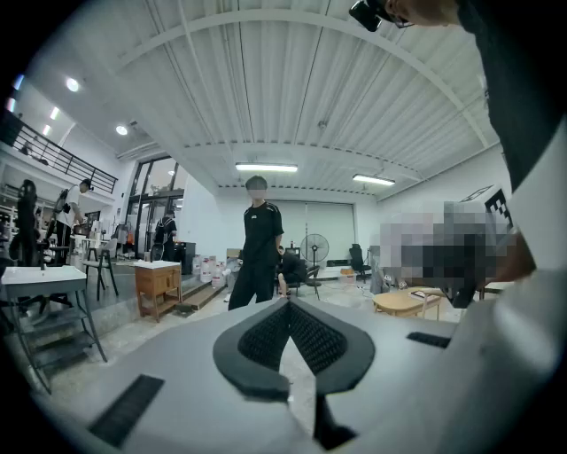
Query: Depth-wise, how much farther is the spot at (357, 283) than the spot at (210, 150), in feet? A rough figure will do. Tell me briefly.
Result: About 4 feet further away.
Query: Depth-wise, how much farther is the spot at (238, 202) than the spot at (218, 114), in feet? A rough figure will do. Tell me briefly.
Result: About 8 feet further away.
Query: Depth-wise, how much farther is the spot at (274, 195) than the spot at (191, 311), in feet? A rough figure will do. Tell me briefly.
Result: About 8 feet further away.
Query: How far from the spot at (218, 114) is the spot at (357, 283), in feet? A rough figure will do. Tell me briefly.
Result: Just about 15 feet.
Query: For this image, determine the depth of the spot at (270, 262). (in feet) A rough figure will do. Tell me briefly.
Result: Depth: 4 feet.
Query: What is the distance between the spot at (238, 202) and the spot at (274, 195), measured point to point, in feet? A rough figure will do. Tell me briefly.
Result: About 4 feet apart.
